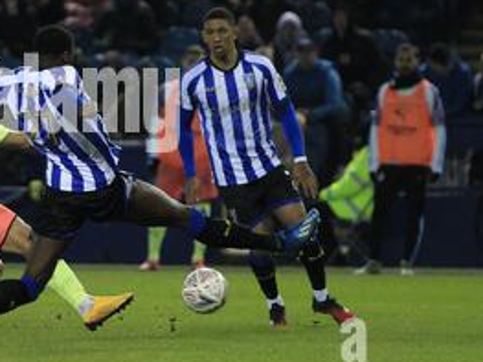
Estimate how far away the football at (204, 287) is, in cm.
1260.2
